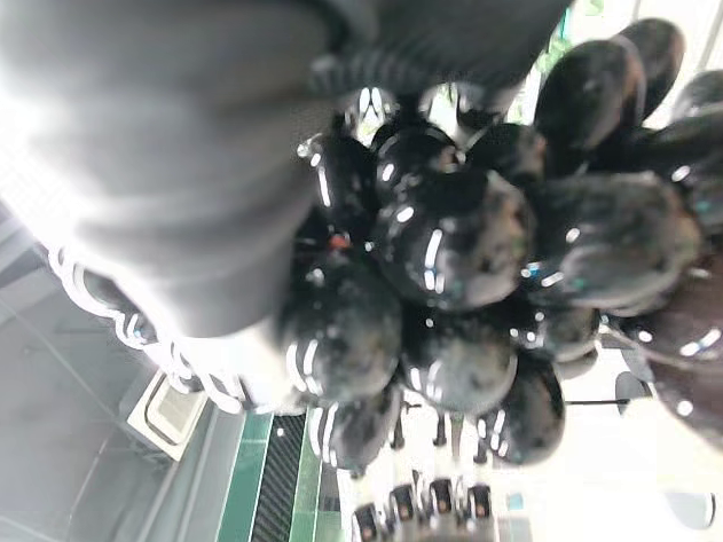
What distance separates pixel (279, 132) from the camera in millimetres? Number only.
57
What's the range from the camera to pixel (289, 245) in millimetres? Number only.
69
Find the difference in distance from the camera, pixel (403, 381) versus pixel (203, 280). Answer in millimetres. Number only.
23
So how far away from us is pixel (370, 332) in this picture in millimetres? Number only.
70
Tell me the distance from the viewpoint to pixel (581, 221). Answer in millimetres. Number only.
67
